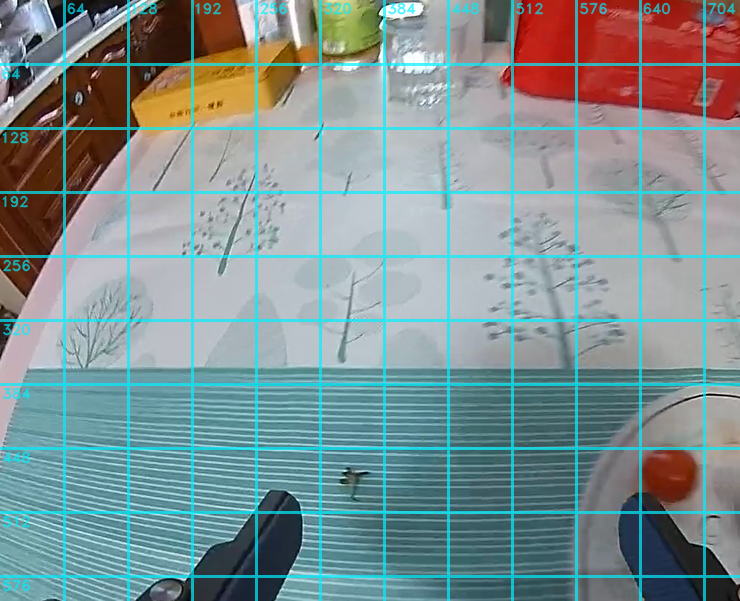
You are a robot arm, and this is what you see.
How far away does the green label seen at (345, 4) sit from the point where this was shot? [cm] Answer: 44.8
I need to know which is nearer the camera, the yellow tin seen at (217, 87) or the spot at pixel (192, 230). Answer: spot at pixel (192, 230)
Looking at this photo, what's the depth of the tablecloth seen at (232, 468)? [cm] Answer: 23.1
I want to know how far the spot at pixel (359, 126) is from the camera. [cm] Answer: 42.1
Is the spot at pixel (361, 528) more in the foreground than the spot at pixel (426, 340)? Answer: yes
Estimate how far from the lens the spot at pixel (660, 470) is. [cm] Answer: 17.4
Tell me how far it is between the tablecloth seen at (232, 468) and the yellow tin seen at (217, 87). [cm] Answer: 40.8
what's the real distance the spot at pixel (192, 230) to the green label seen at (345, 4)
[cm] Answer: 30.7
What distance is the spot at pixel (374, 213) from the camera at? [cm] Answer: 33.6
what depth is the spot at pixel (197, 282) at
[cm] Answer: 32.2
